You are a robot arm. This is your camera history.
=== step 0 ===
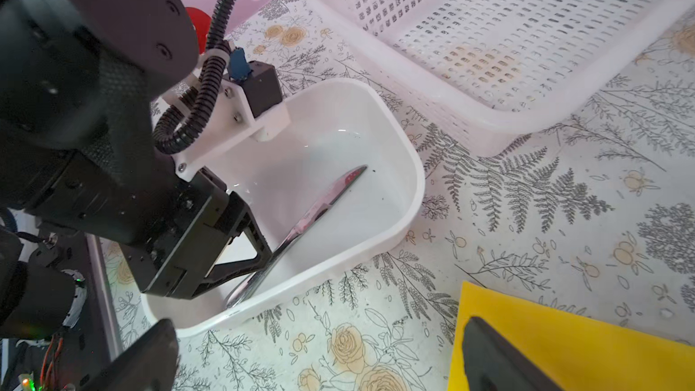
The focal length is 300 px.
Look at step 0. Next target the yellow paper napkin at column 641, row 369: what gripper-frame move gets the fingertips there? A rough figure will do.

The yellow paper napkin at column 641, row 369 is 20 centimeters to the right, 10 centimeters down and 5 centimeters forward.

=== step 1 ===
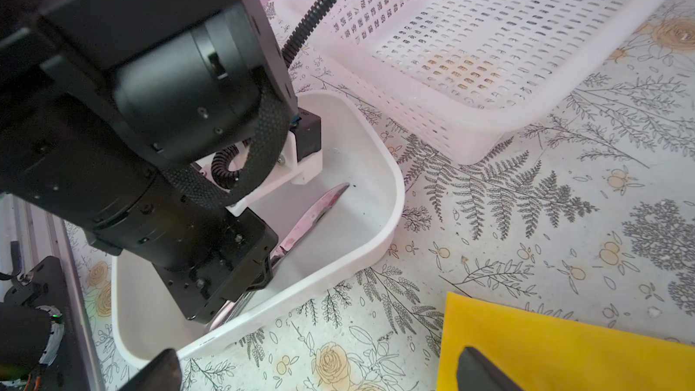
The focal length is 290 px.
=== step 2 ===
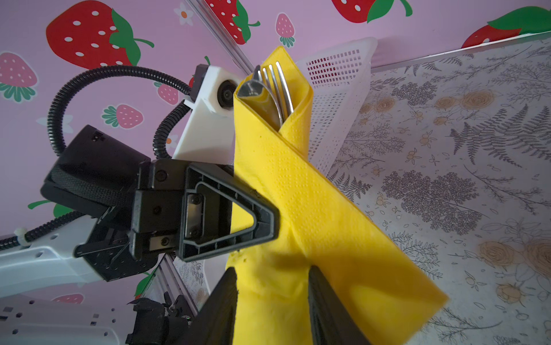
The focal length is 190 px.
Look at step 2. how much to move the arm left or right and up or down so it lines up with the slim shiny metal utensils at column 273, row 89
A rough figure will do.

Move 0 centimeters to the right and 7 centimeters up.

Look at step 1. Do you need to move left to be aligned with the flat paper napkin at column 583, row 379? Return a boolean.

False

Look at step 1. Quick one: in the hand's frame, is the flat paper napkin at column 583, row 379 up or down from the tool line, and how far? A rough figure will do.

Should be 9 centimeters down.

